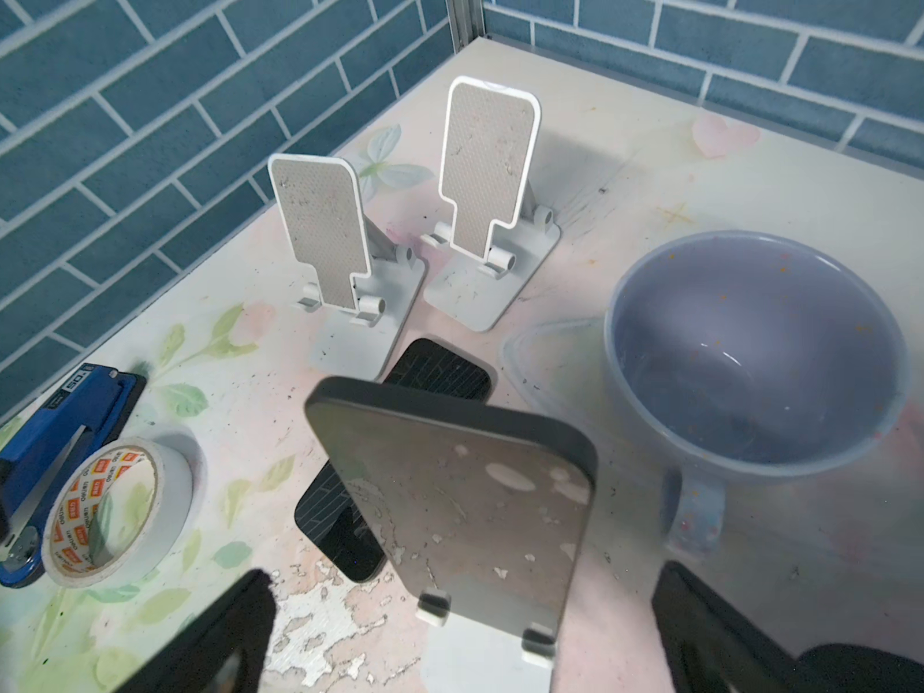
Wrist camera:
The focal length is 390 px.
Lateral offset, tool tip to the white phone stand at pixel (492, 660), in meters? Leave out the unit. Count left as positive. -0.021
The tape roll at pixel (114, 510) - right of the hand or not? no
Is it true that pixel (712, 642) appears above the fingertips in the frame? no
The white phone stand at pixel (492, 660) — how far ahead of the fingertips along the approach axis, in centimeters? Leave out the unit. 5.5
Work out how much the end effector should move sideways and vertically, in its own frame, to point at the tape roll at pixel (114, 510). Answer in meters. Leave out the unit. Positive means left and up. [0.257, -0.140]
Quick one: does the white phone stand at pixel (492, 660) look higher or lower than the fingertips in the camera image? lower
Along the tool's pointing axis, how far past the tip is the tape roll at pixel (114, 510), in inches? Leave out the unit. 6.2
